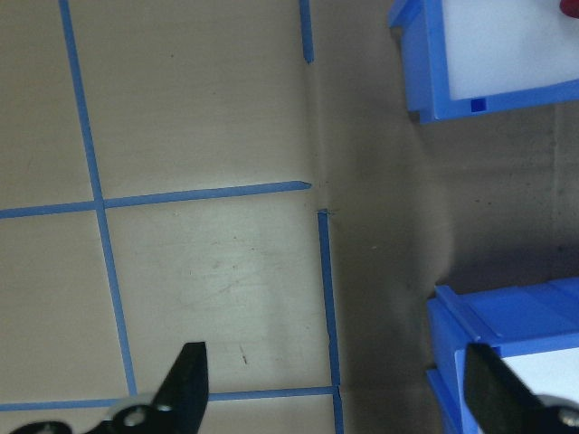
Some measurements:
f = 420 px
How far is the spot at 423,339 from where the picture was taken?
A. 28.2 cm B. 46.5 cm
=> B
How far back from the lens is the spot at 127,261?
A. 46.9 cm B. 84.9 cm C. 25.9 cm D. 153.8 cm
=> A
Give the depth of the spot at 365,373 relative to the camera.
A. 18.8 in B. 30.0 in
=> A
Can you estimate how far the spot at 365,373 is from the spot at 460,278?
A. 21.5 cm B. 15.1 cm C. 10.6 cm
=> B
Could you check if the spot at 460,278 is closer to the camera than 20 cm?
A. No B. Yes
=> A
